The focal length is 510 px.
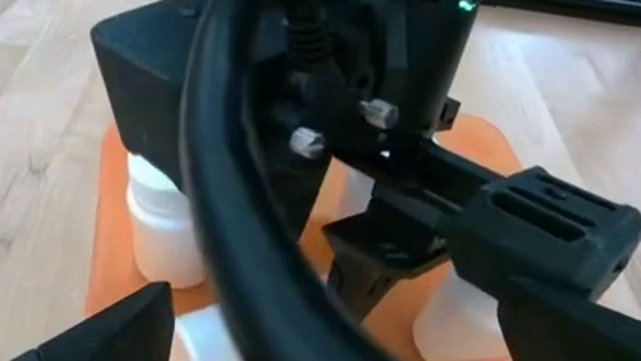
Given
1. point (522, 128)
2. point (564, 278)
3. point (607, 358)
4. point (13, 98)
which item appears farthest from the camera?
point (522, 128)

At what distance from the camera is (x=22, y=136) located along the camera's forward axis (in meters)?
0.28

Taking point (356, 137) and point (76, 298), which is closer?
point (356, 137)

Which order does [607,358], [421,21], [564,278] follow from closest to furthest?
[607,358] → [564,278] → [421,21]

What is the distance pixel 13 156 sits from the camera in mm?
274

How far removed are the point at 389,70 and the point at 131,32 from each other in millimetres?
67

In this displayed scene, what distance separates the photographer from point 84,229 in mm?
251

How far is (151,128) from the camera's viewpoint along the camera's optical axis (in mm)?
124

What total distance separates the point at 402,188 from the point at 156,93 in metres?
0.07

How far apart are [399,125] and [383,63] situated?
0.80 inches

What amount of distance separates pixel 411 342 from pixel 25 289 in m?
0.18

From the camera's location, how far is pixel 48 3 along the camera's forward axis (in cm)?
37.6

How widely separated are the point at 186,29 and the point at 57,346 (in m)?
0.08

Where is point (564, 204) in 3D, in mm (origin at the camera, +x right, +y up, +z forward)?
(59, -6, 128)

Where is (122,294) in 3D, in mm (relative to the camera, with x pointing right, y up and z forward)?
(-93, -53, 230)

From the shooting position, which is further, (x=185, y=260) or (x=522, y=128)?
(x=522, y=128)

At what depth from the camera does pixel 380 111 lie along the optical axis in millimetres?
140

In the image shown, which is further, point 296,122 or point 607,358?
point 296,122

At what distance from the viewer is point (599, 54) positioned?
465 millimetres

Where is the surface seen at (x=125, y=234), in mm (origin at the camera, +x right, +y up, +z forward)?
(-99, -27, 251)

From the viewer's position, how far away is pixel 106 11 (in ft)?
1.25

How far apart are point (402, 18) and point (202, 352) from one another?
13.4 centimetres

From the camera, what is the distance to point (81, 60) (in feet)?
1.11
